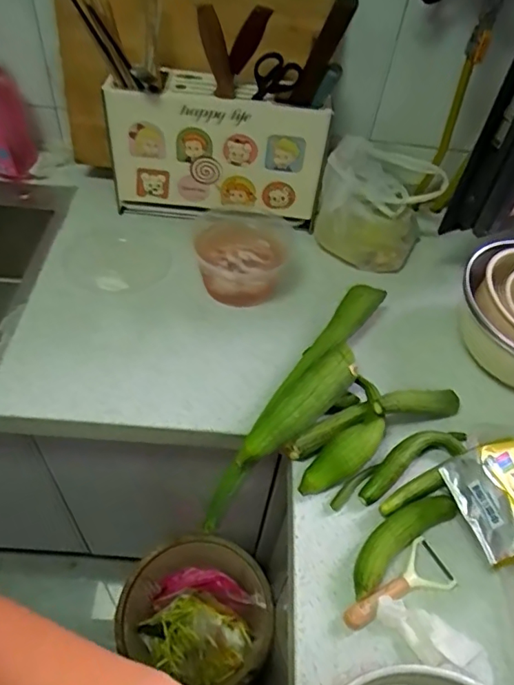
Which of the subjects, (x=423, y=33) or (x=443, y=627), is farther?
(x=423, y=33)

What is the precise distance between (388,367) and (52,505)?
2.538ft

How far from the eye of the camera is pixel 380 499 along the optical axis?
63.3 cm

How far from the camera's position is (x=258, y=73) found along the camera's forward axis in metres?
0.744

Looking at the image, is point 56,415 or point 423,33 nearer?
point 56,415

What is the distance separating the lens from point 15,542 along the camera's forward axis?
3.763ft

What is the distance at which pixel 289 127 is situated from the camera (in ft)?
2.660

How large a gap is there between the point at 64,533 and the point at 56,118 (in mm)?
877

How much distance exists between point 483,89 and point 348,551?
738 millimetres

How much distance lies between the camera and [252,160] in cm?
84.9

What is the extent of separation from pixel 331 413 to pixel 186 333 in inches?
10.30

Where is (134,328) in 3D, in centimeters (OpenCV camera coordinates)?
(-19.4, -2.2, 81.7)

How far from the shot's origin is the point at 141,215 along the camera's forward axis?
959 millimetres

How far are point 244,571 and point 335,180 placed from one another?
786 mm

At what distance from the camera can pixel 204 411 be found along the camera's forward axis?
707 mm

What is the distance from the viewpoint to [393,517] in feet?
1.993

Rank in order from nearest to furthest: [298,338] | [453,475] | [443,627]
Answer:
1. [443,627]
2. [453,475]
3. [298,338]

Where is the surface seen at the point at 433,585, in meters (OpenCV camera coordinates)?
(0.199, 0.273, 0.582)

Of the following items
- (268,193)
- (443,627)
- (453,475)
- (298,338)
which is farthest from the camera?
(268,193)

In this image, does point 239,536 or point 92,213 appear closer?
point 92,213

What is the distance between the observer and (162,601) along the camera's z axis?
107.0 centimetres

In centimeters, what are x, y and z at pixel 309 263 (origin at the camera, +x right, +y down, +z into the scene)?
(9.3, -14.0, 91.7)

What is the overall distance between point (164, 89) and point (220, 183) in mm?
168
